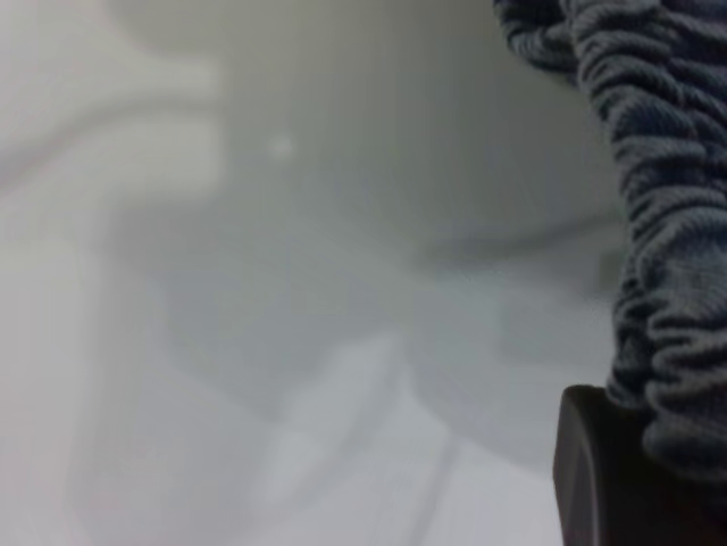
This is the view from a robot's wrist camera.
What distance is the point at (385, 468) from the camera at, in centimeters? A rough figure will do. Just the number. 23
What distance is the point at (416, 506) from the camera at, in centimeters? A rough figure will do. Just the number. 23
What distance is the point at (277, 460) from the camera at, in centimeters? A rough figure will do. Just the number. 23
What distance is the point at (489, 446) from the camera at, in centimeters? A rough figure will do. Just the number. 24
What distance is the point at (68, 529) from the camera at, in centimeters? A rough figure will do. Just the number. 22
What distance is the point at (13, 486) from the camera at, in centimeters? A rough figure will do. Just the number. 21
